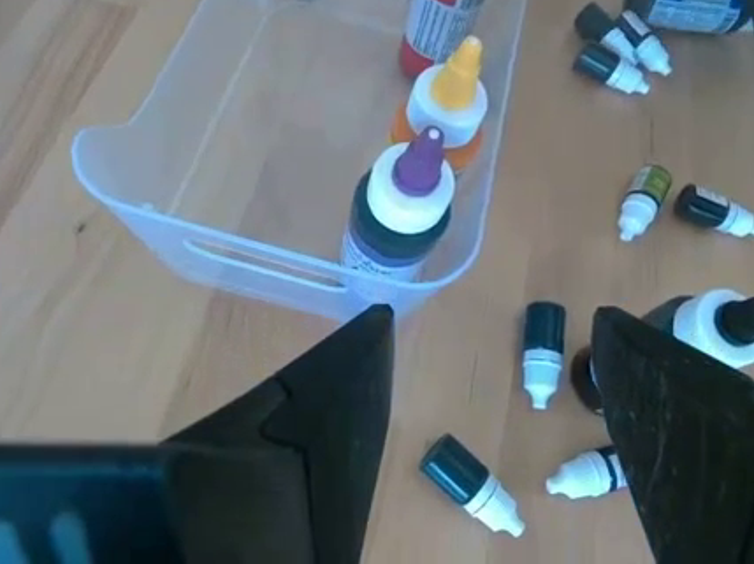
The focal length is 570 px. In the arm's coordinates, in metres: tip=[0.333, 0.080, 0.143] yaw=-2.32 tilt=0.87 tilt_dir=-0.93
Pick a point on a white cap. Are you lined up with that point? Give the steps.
White cap: at (540, 361)
Going straight down, the gripper lands at: (384, 458)
Error right in the image ≈ 0.067 m
Error up in the image ≈ 0.041 m
Image right, in the arm's axes = (cos(yaw), sin(yaw)) = (cos(-2.32), sin(-2.32)) = (-0.681, -0.732)
Image up, in the arm's axes = (-sin(yaw), cos(yaw)) = (0.732, -0.681)
Move = error right × image right + error up × image up = 0.067 × (-0.681, -0.732) + 0.041 × (0.732, -0.681) = (-0.016, -0.077) m
Target = tip + move = (0.333, 0.080) + (-0.016, -0.077) = (0.317, 0.003) m
Length of the move = √((-0.016)² + (-0.077)²) = 0.079 m
Lined up (within 0.02 m)? 0.079 ≥ 0.02, so no
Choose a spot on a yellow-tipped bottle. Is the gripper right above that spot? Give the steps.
Yellow-tipped bottle: at (447, 104)
Going straight down, the gripper lands at: (384, 458)
Error right in the image ≈ 0.003 m
Error up in the image ≈ 0.101 m
Image right, in the arm's axes = (cos(yaw), sin(yaw)) = (cos(-2.32), sin(-2.32)) = (-0.681, -0.732)
Image up, in the arm's axes = (-sin(yaw), cos(yaw)) = (0.732, -0.681)
Move = error right × image right + error up × image up = 0.003 × (-0.681, -0.732) + 0.101 × (0.732, -0.681) = (0.072, -0.071) m
Target = tip + move = (0.333, 0.080) + (0.072, -0.071) = (0.405, 0.009) m
Length of the move = √(0.072² + (-0.071)²) = 0.101 m
Lined up (within 0.02 m)? 0.101 ≥ 0.02, so no
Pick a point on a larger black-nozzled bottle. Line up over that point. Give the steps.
Larger black-nozzled bottle: at (721, 320)
Going straight down, the gripper lands at: (384, 458)
Error right in the image ≈ 0.100 m
Error up in the image ≈ 0.034 m
Image right, in the arm's axes = (cos(yaw), sin(yaw)) = (cos(-2.32), sin(-2.32)) = (-0.681, -0.732)
Image up, in the arm's axes = (-sin(yaw), cos(yaw)) = (0.732, -0.681)
Move = error right × image right + error up × image up = 0.100 × (-0.681, -0.732) + 0.034 × (0.732, -0.681) = (-0.043, -0.096) m
Target = tip + move = (0.333, 0.080) + (-0.043, -0.096) = (0.290, -0.016) m
Length of the move = √((-0.043)² + (-0.096)²) = 0.105 m
Lined up before the move (within 0.02 m)? 0.105 ≥ 0.02, so no
